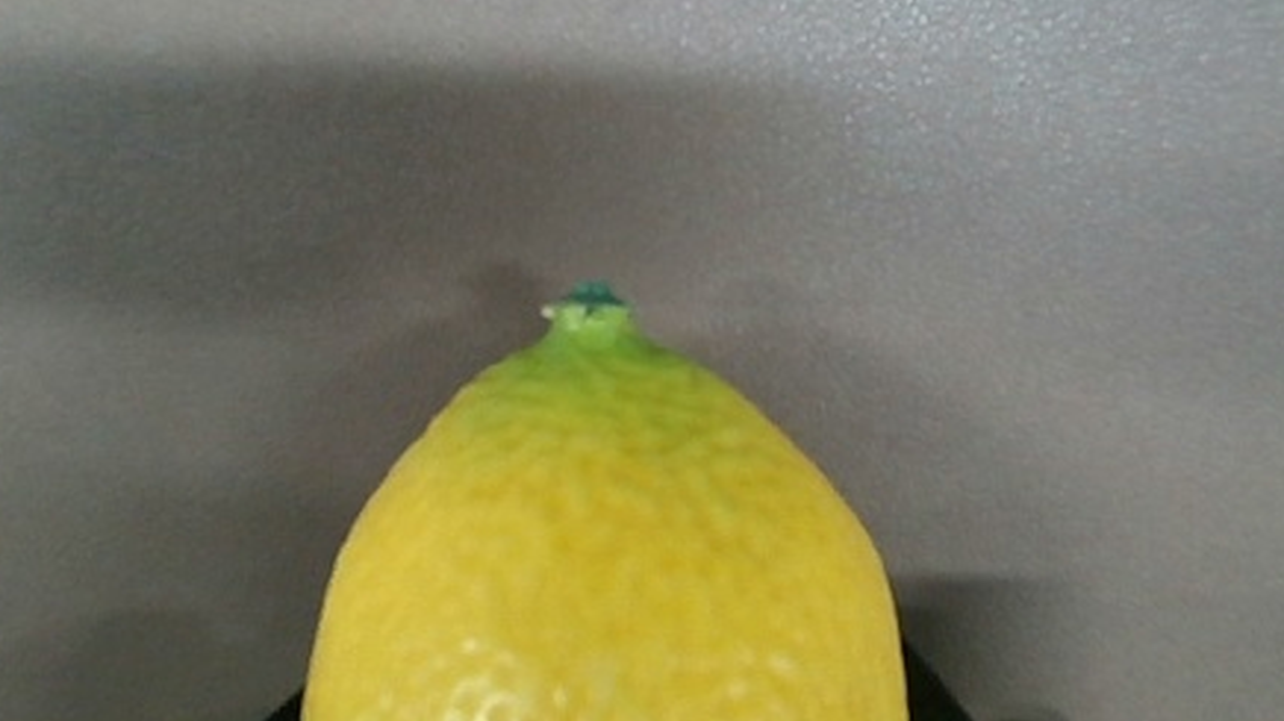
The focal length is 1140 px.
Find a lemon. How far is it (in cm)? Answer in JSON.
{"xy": [608, 684], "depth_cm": 9.2}
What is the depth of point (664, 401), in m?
0.11
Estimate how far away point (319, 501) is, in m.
0.14
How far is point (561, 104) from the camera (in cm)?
14.0
